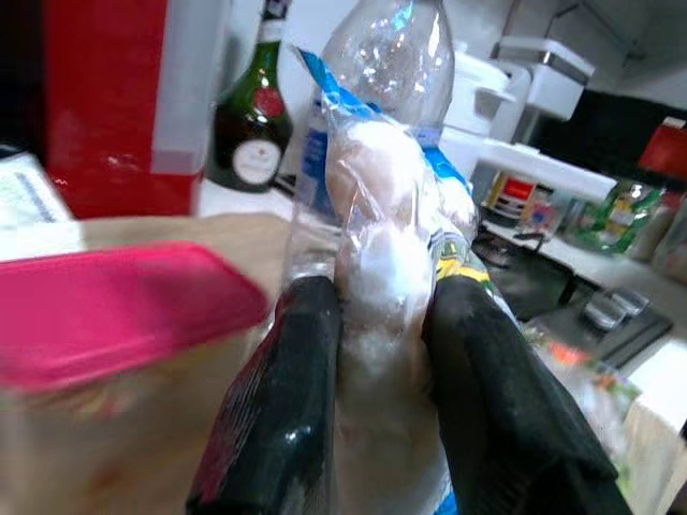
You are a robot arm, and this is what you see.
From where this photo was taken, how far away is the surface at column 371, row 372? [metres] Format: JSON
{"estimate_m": 0.082}

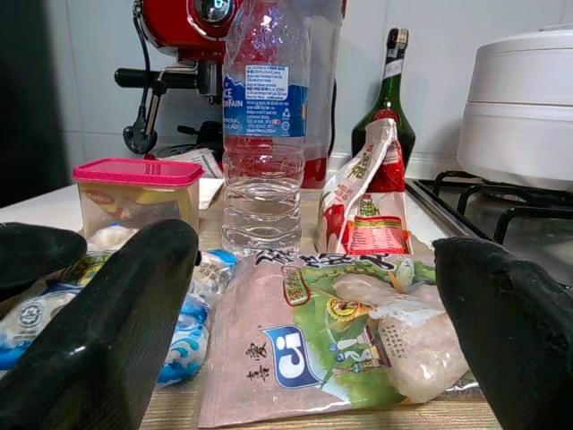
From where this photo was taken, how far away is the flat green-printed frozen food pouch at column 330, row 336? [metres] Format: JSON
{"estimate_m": 0.159}

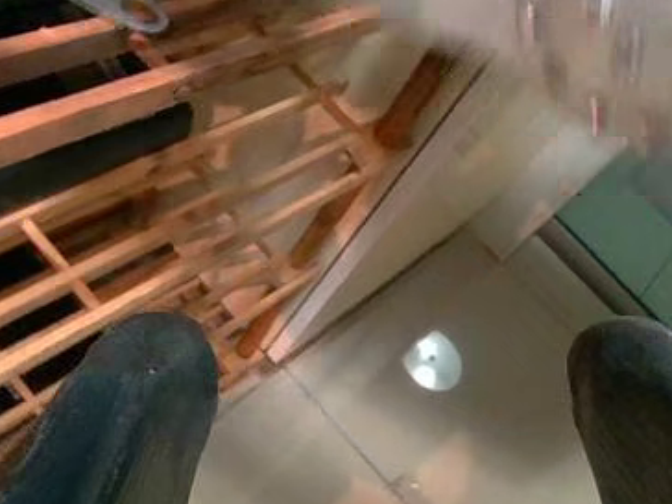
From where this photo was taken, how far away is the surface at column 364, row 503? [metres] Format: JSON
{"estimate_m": 0.875}

